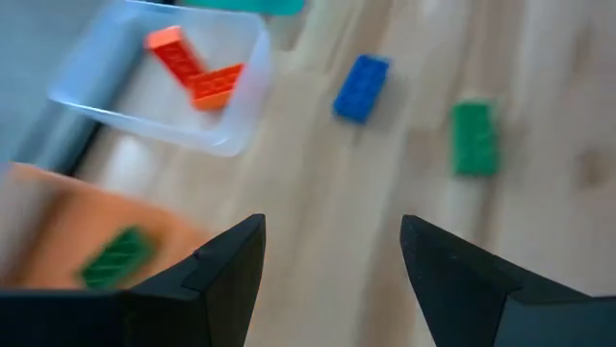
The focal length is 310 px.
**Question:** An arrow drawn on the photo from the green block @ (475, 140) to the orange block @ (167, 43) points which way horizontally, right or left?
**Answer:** left

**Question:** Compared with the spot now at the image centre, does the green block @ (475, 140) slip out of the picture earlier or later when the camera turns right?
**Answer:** later

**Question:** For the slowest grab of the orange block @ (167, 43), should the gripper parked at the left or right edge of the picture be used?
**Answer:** right

